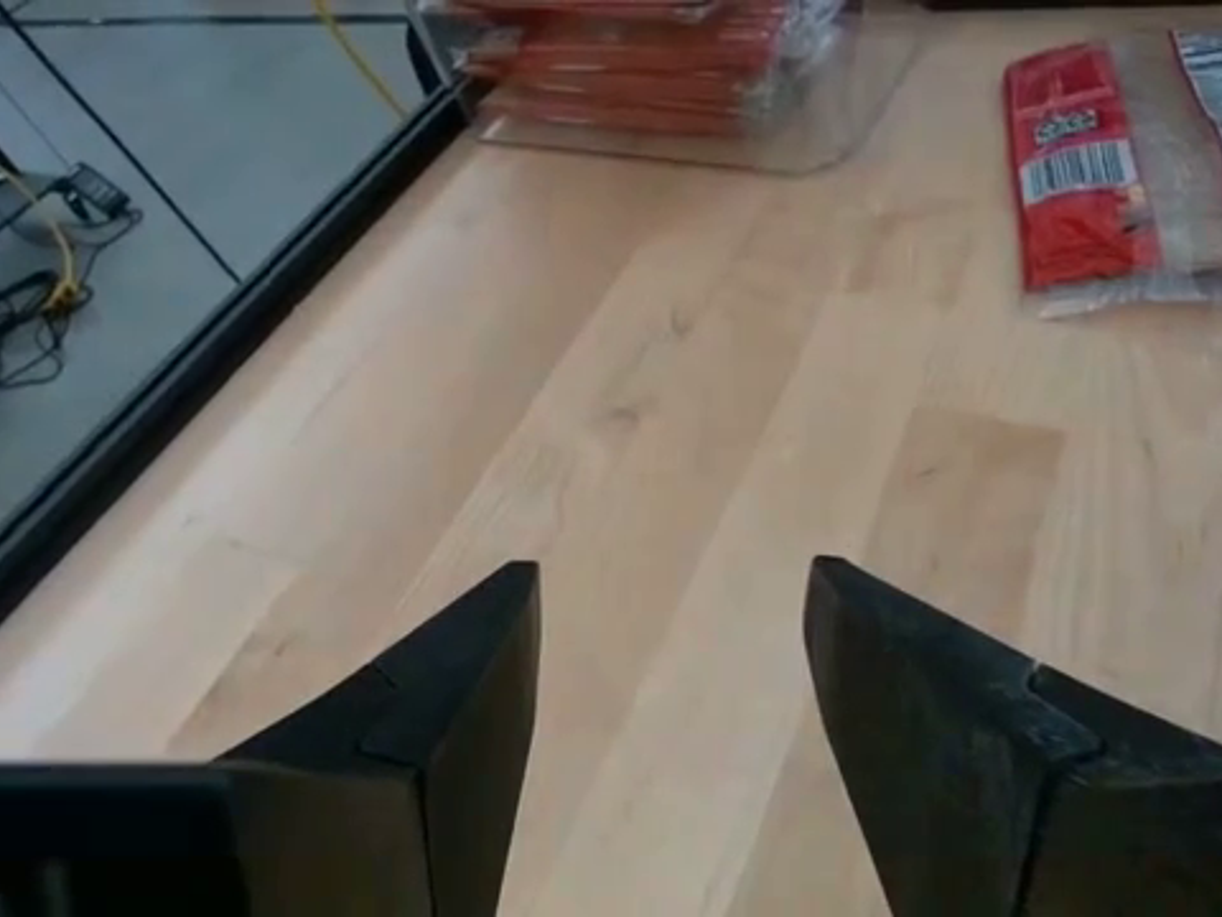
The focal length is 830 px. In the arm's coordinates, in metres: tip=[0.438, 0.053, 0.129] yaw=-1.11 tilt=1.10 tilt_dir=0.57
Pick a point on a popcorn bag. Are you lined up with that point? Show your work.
Popcorn bag: pixel (1187, 205)
Spot straight below the gripper: (755, 892)
Error right in the image ≈ 0.182 m
Error up in the image ≈ 0.207 m
Image right, in the arm's axes = (cos(yaw), sin(yaw)) = (cos(-1.11), sin(-1.11)) = (0.445, -0.896)
Image up, in the arm's axes = (-sin(yaw), cos(yaw)) = (0.896, 0.445)
Move = error right × image right + error up × image up = 0.182 × (0.445, -0.896) + 0.207 × (0.896, 0.445) = (0.266, -0.071) m
New position = tip + move = (0.438, 0.053) + (0.266, -0.071) = (0.704, -0.018) m
Length of the move = √(0.266² + (-0.071)²) = 0.275 m
Lined up (within 0.02 m)? 0.275 ≥ 0.02, so no
